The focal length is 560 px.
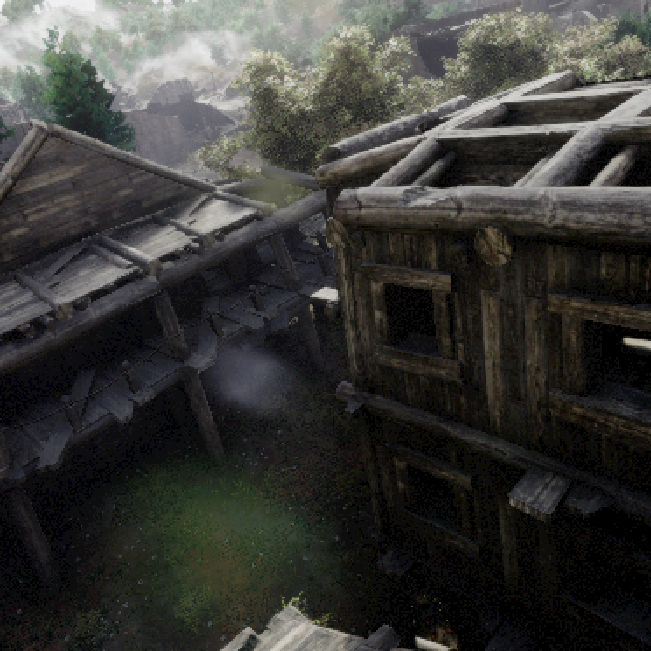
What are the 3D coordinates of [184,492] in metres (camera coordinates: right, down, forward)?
(-3.62, 4.16, 14.31)

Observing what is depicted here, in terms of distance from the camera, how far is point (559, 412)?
620cm

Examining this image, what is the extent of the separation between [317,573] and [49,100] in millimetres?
27024

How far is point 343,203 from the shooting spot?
279 inches

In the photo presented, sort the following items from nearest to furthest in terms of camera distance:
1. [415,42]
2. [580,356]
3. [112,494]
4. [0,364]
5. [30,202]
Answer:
[580,356], [0,364], [30,202], [112,494], [415,42]

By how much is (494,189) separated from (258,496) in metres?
10.5

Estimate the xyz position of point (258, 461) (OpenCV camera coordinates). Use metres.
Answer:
(-1.84, 3.49, 15.01)

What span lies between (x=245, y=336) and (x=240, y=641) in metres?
9.42

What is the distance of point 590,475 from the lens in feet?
20.7

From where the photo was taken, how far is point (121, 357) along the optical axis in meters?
14.6

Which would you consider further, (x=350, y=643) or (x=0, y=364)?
(x=0, y=364)

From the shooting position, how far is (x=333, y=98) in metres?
19.9

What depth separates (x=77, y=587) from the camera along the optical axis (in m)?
12.5

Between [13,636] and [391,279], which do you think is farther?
[13,636]

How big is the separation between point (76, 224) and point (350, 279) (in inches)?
371

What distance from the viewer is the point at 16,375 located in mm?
12916

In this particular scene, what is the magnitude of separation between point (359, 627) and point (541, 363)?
802 centimetres

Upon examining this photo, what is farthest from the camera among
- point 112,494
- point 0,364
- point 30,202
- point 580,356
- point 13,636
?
point 112,494

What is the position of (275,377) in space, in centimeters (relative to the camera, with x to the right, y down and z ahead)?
(-162, 154, 1759)

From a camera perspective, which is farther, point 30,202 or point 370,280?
point 30,202

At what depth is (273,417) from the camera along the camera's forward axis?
52.5 feet

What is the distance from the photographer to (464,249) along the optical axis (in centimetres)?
602

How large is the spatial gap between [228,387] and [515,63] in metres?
18.0
